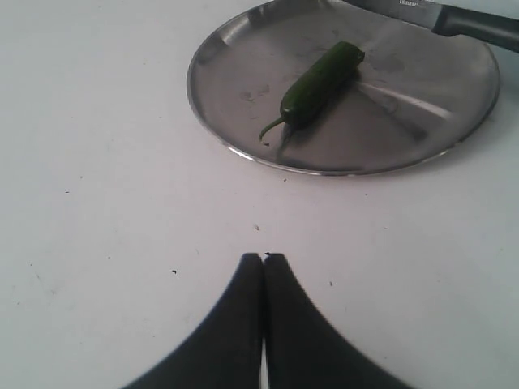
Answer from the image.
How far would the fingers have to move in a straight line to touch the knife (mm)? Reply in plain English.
294 mm.

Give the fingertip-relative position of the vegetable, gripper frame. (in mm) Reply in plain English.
39 mm right, 22 mm up and 223 mm forward from the fingertips.

